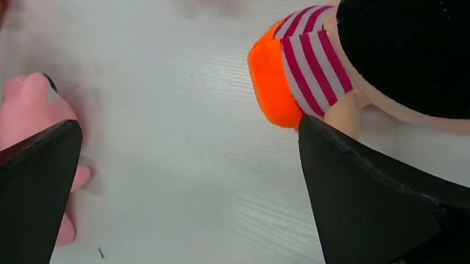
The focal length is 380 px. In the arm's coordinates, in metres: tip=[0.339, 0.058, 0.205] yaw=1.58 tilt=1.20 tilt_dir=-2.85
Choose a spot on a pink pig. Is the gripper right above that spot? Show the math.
Pink pig: pixel (32, 107)
Spot straight below the gripper: (329, 145)
Error right in the picture ≈ -0.287 m
Error up in the picture ≈ 0.048 m
Picture right, in the arm's axes = (cos(yaw), sin(yaw)) = (cos(1.58), sin(1.58)) = (-0.009, 1.000)
Picture up, in the arm's axes = (-sin(yaw), cos(yaw)) = (-1.000, -0.009)
Move = error right × picture right + error up × picture up = -0.287 × (-0.009, 1.000) + 0.048 × (-1.000, -0.009) = (-0.045, -0.287) m
Goal = tip + move = (0.339, 0.058) + (-0.045, -0.287) = (0.294, -0.229) m
Length of the move = √((-0.045)² + (-0.287)²) = 0.291 m
Lined up (within 0.02 m)? 0.291 ≥ 0.02, so no
